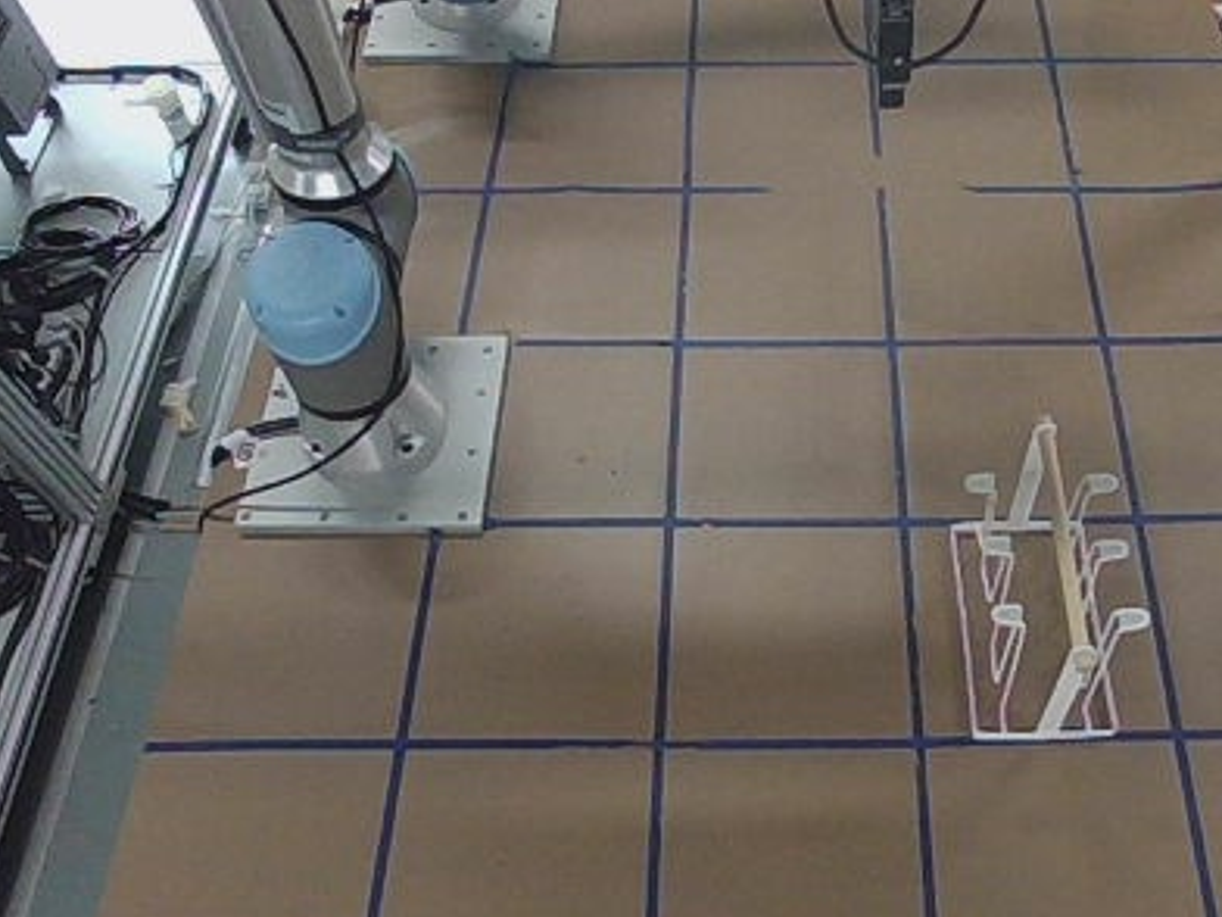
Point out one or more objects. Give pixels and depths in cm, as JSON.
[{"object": "white wire cup rack", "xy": [1039, 637], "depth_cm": 111.1}]
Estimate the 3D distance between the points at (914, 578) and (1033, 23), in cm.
90.5
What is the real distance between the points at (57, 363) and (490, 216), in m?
1.19
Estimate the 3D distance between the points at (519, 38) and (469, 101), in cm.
12.3
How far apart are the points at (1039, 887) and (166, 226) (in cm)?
218.9
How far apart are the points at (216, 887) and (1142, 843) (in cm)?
81.5
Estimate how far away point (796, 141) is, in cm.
146.1
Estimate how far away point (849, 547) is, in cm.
116.3
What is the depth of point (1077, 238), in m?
1.38
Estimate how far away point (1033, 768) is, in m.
1.05
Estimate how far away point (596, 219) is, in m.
1.39
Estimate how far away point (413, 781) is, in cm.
104.6
